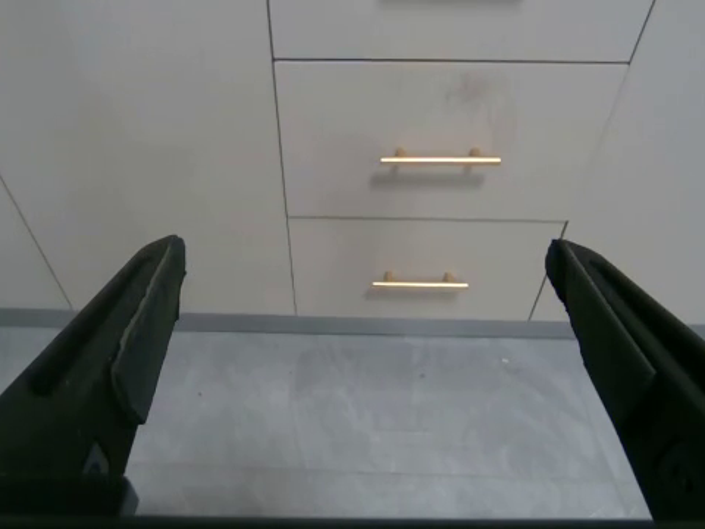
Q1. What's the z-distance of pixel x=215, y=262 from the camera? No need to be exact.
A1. 726 mm

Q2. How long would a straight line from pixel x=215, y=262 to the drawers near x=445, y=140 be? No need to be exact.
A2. 380 mm

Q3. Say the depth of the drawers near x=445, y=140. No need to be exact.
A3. 589 mm

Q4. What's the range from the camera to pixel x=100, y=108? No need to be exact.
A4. 559 mm

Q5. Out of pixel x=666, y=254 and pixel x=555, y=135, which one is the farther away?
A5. pixel x=666, y=254

